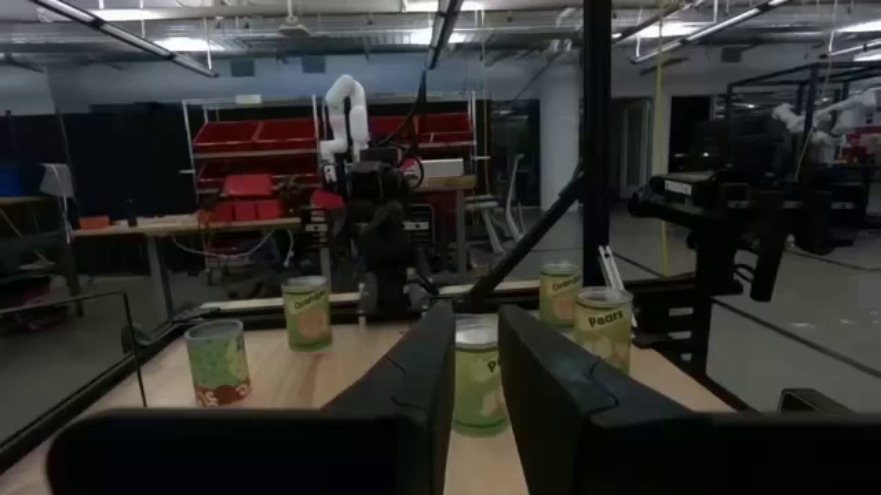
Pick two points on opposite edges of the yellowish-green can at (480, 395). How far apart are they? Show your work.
Actual size: about 10.8 cm
Opposite edges: (480, 325), (480, 435)
Size in pixels = 435 - 325 = 110 px
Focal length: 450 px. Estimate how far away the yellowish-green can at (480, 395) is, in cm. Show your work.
Depth = focal length * actual size / size in pixels = 450 * 10.8 / 110 = 44.2 cm
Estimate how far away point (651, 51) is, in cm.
471.0
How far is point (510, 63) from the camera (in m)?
4.743
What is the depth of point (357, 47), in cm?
470.1
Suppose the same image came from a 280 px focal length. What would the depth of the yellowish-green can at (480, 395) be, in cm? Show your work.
Depth = focal length * actual size / size in pixels = 280 * 10.8 / 110 = 27.5 cm
